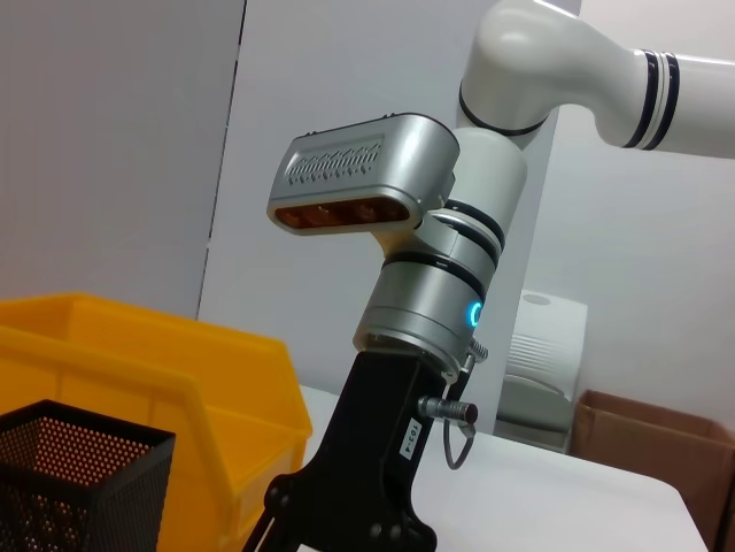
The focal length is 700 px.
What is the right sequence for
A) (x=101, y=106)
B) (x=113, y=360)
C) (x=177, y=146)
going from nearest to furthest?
(x=113, y=360) → (x=101, y=106) → (x=177, y=146)

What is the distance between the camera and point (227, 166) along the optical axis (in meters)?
0.89

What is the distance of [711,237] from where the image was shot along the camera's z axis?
8.622 ft

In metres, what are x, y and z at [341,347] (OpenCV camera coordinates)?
(-0.023, 0.086, 0.880)

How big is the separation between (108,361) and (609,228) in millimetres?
2546

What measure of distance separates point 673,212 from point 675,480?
96.9 centimetres

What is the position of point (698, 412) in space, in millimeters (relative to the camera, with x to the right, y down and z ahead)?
(1295, 507, 2698)

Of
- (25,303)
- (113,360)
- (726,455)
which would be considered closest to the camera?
(113,360)

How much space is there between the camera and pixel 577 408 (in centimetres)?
255.6

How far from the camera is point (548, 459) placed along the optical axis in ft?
2.47

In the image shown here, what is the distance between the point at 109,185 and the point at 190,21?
21.0cm

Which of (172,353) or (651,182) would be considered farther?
(651,182)

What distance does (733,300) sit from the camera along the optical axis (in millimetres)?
2642

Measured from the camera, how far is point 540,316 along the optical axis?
2.69 metres

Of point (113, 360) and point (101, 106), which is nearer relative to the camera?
point (113, 360)

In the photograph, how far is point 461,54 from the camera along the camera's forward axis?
819 mm

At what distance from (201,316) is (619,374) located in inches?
87.60

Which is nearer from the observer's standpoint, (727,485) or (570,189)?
(727,485)

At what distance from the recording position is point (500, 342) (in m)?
0.84

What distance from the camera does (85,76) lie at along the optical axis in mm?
623

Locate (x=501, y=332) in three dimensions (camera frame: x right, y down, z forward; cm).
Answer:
(17.0, 6.4, 84.2)

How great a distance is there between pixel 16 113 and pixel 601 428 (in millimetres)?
2249

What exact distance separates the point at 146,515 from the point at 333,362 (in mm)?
570
